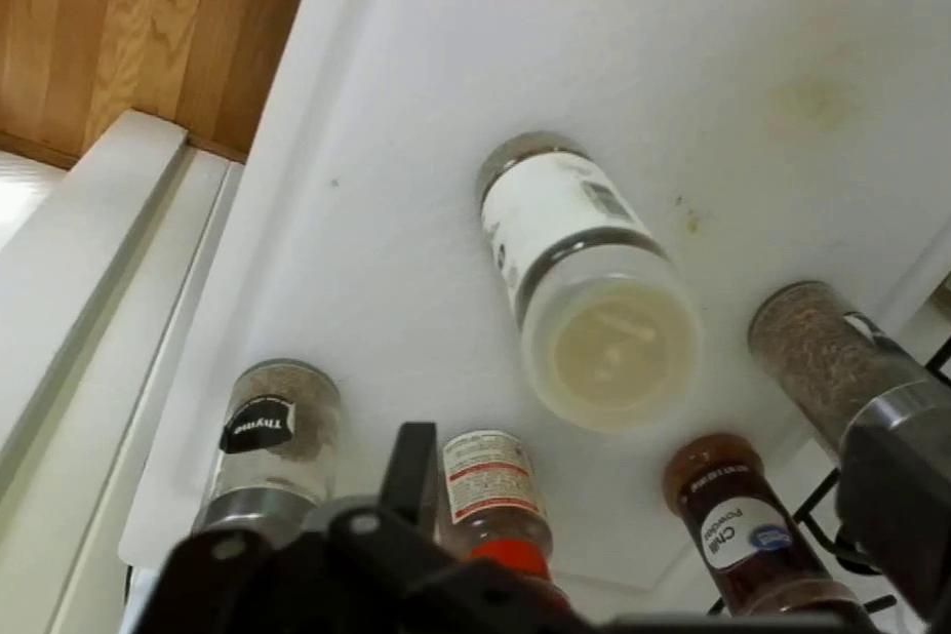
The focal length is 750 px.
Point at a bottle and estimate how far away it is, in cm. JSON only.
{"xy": [604, 311], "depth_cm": 17.7}
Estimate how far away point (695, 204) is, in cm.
28.6
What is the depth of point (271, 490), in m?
0.233
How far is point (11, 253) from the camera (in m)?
0.720
